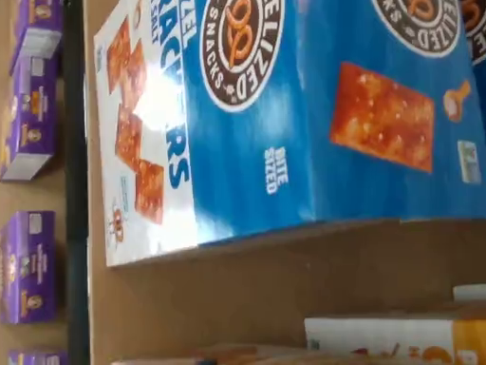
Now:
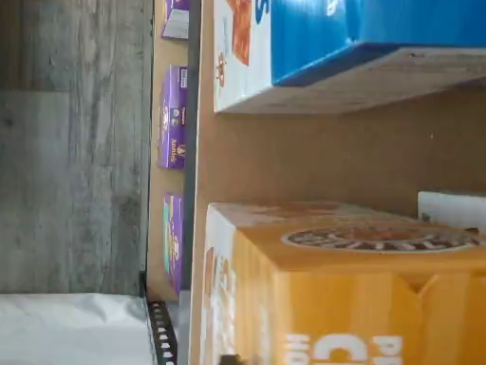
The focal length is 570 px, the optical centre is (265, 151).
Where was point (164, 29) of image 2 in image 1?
[4, 172]
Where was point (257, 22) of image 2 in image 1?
[173, 187]
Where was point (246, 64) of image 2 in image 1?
[158, 223]
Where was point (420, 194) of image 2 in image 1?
[307, 321]
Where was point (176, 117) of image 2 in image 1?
[25, 266]
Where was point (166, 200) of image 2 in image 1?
[13, 358]
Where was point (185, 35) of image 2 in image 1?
[31, 177]
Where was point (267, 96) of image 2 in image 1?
[184, 252]
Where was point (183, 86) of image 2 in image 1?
[34, 231]
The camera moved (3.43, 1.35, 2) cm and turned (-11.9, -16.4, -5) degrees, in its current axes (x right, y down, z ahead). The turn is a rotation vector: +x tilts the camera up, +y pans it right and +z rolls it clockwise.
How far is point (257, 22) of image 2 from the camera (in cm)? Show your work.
Match in image 1: (173, 187)
Lens distortion: small
Corrected for the turn = (173, 187) rotated by (11.9, 16.4, 5) degrees = (340, 66)
Shift in x = 340 − 257 = 83 px
Pixels from centre = 340 − 265 = 75 px
Depth = (focal length × move right − pixels from centre × move ahead) / shift = (570 × 3.43 − 75 × 2) / 83 = (1955.1 − 150) / 83 = 1805.1 / 83 = 21.7 cm
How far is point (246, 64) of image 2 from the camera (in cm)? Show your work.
Match in image 1: (158, 223)
Lens distortion: small
Corrected for the turn = (158, 223) rotated by (11.9, 16.4, 5) degrees = (322, 101)
Shift in x = 322 − 246 = 76 px
Pixels from centre = 322 − 265 = 57 px
Depth = (focal length × move right − pixels from centre × move ahead) / shift = (570 × 3.43 − 57 × 2) / 76 = (1955.1 − 114) / 76 = 1841.1 / 76 = 24.2 cm
